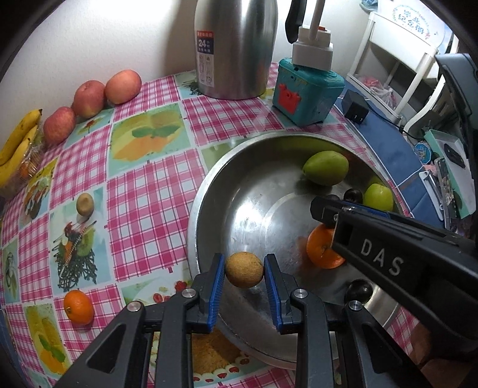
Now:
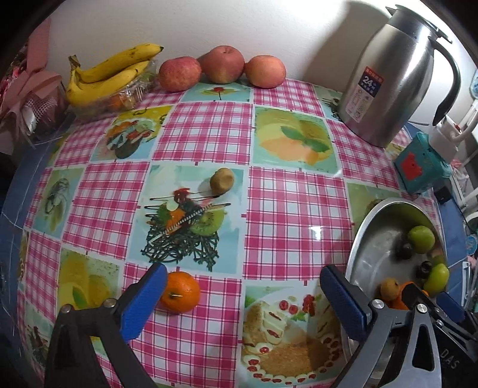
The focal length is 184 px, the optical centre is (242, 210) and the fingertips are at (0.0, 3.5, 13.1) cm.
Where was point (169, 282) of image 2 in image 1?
[65, 300]
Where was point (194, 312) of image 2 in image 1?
[98, 323]
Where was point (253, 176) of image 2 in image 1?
[110, 188]
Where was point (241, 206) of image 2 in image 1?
[104, 219]
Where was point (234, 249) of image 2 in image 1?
[105, 258]
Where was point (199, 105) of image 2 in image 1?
[74, 146]
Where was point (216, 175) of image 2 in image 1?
[77, 202]
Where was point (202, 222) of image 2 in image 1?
[82, 245]
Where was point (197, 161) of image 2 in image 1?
[73, 196]
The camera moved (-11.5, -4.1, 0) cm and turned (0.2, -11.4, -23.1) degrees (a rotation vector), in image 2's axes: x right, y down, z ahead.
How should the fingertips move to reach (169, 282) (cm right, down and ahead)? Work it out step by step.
Match in image 1: (65, 300)
Lens distortion: too large to triangulate
Depth by eye ≈ 13.5 cm
Right of the camera ≈ -6.0 cm
Down from the camera ≈ 6.0 cm
From the fingertips = (right, down, depth) − fingertips = (-6.0, 6.0, 13.5) − (0.0, 3.5, 13.1) = (-6.0, 2.5, 0.4) cm
Between the fingers? no
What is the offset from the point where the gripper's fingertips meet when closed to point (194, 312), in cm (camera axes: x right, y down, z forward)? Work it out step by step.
Match in image 1: (98, 323)
Lens distortion: too large to triangulate
Depth by eye ≈ 15.2 cm
Right of the camera ≈ -4.6 cm
Down from the camera ≈ 9.8 cm
From the fingertips = (right, down, depth) − fingertips = (-4.6, 9.8, 15.2) − (0.0, 3.5, 13.1) = (-4.6, 6.3, 2.1) cm
Between the fingers? no
